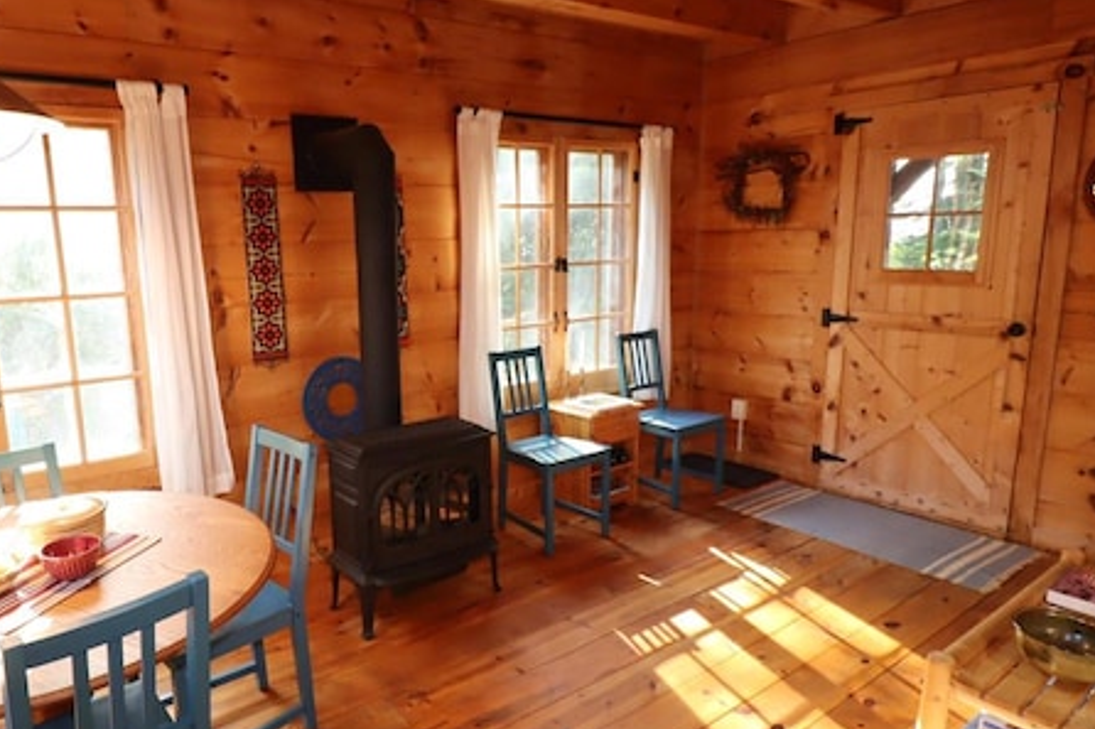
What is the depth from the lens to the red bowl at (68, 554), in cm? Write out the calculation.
Edge pixels: (40, 553), (104, 553)
True span parallel to the image plane ≈ 14.6 cm
Span in the image = 104 - 40 = 64 px
Focal length ≈ 750 px
Distance = focal length · true span / span in the image = 750 · 14.6 / 64 = 171.1 cm
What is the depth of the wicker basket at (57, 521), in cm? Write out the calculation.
Edge pixels: (18, 525), (106, 511)
True span parallel to the image plane ≈ 22.4 cm
Span in the image = √((106 - 18)² + (525 - 511)²) = 89 px
Distance = focal length · true span / span in the image = 750 · 22.4 / 89 = 188.8 cm
